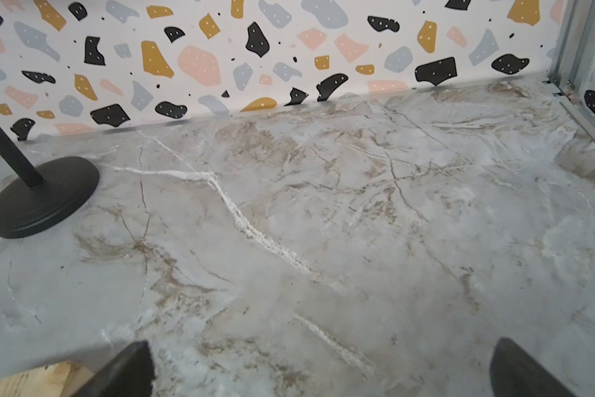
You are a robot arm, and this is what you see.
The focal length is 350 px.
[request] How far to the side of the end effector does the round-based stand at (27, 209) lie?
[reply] 32.7 centimetres left
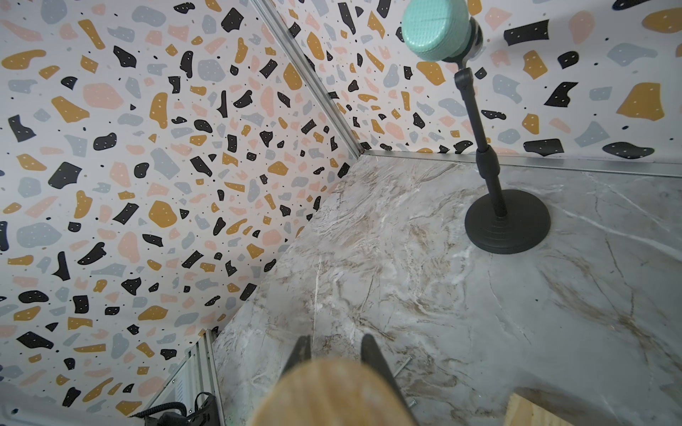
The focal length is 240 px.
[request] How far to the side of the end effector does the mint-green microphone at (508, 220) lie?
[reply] 27.0 centimetres right
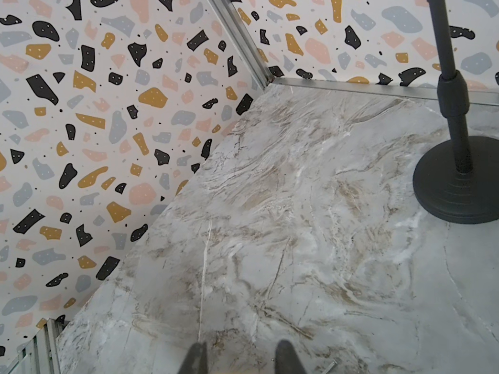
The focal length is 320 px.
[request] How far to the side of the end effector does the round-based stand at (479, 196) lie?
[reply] 26.3 centimetres right
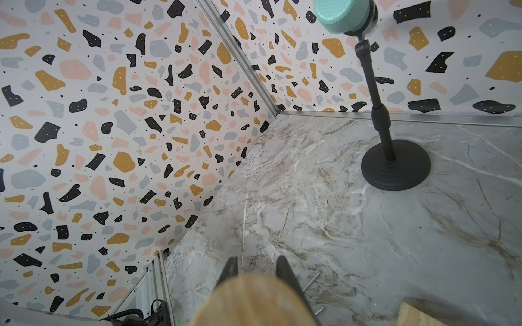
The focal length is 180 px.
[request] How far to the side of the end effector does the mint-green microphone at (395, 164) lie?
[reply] 27.4 centimetres right
